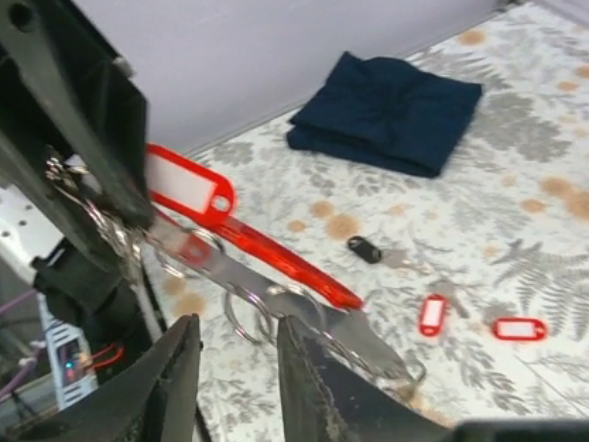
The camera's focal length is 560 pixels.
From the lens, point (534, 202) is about 639 mm away.
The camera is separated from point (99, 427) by 72 mm.
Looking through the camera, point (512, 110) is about 748 mm away.
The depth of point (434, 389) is 512 mm.
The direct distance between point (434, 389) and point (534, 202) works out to 255 mm.
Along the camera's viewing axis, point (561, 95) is 752 mm out.
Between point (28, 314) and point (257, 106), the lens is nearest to point (28, 314).
